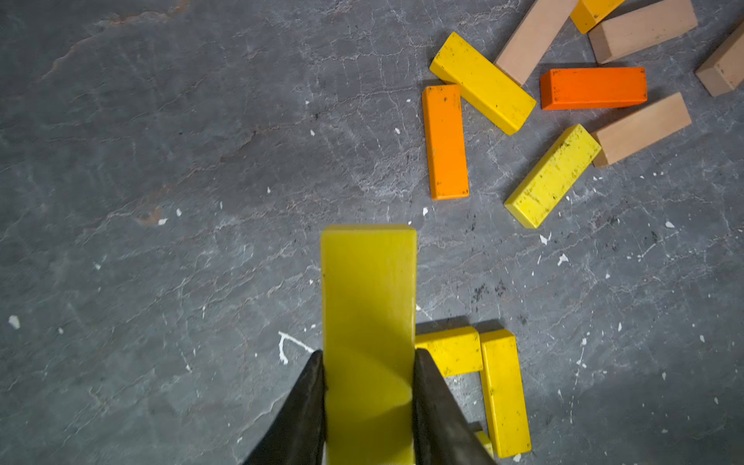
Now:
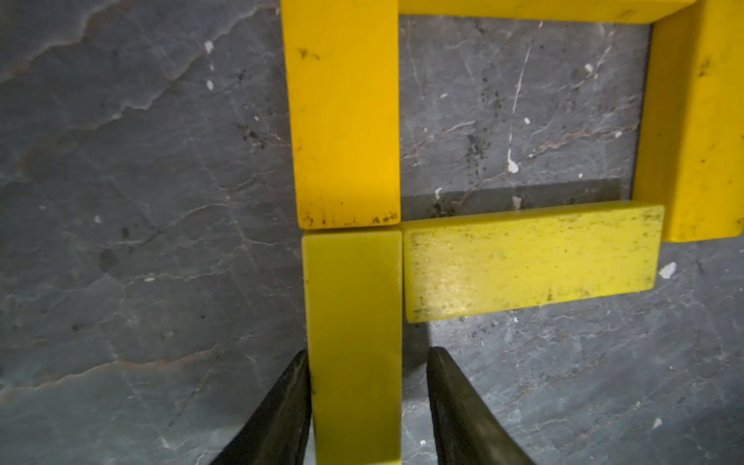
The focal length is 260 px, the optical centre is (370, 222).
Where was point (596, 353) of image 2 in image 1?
out of view
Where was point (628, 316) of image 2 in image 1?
out of view
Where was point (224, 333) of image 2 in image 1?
out of view
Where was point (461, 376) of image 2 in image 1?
on the gripper
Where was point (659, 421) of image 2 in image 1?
out of view
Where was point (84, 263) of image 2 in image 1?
out of view
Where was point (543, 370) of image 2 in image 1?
out of view
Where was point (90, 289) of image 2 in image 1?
out of view
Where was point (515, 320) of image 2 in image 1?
out of view
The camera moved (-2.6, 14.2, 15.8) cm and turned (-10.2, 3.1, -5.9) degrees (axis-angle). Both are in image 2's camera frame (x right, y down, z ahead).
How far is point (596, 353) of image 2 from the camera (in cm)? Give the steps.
In image 1: out of view, so can't triangulate
Estimated depth ≈ 11.0 cm
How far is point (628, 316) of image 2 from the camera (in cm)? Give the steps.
In image 1: out of view, so can't triangulate
Estimated depth ≈ 10.9 cm
